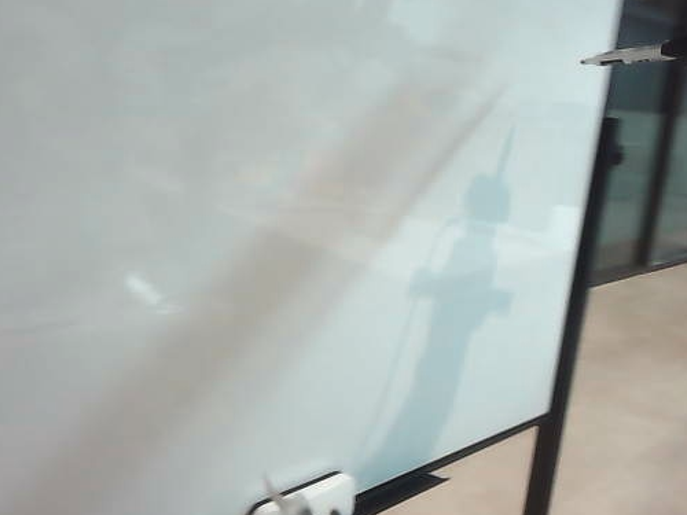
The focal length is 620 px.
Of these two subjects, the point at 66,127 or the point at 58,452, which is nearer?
the point at 66,127

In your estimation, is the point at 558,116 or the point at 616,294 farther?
the point at 616,294

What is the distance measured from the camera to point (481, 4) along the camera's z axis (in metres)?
0.691

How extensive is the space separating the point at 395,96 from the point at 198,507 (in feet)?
1.499

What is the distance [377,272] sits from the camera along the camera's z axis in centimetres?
68.9

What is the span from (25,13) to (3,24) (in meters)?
0.016

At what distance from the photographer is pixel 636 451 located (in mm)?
2138

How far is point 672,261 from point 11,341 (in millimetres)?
5043

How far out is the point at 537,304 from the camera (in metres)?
0.909

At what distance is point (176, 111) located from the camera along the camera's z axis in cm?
51.1

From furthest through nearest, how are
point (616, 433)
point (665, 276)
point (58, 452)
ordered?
point (665, 276), point (616, 433), point (58, 452)

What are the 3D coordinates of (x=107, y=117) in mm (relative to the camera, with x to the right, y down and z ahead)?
(-174, -104, 481)

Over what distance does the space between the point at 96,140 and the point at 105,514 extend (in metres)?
0.324

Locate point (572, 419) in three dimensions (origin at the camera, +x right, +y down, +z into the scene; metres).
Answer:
(0.880, 0.624, 2.341)

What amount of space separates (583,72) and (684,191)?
427.4 cm

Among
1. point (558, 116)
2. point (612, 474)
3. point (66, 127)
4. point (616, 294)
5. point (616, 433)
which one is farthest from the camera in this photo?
point (616, 294)

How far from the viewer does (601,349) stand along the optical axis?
303.4cm

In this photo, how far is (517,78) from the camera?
0.756 meters

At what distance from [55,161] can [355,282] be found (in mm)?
316

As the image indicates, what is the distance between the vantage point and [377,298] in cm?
69.8

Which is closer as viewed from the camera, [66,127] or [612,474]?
[66,127]

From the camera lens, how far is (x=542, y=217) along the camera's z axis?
0.861m

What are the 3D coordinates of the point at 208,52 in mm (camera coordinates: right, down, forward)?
(-108, -163, 515)
